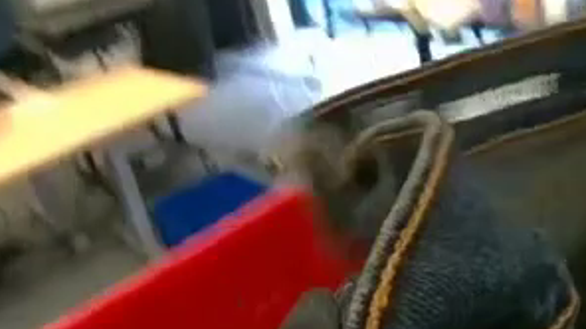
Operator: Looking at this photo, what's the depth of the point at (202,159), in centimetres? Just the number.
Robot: 357.8
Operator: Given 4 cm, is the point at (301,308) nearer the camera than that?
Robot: no
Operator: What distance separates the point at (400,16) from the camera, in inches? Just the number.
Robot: 97.5
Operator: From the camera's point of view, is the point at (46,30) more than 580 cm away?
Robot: no
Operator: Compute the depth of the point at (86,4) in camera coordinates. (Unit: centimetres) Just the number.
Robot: 313.4
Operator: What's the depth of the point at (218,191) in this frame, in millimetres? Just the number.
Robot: 2797
